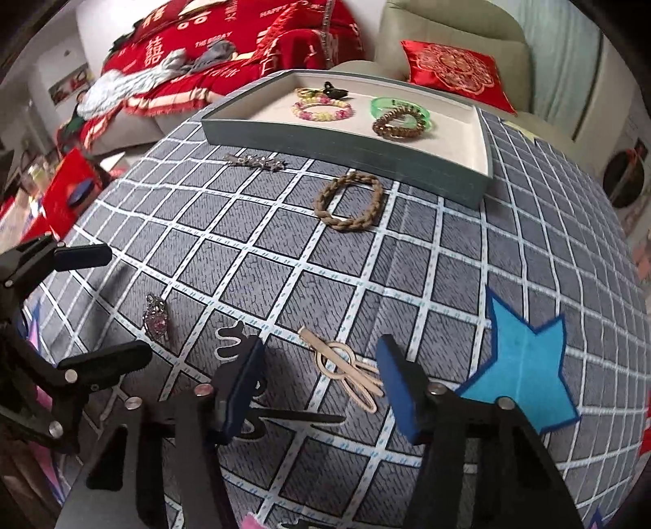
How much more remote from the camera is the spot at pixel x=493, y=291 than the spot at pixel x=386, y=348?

3 centimeters.

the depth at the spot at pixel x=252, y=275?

15 centimeters.

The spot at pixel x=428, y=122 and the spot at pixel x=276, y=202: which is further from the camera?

The spot at pixel x=428, y=122.

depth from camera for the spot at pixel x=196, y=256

16 centimeters.

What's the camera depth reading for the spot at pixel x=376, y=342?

13 centimeters.

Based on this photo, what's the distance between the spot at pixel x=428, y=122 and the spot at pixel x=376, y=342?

27 centimeters.

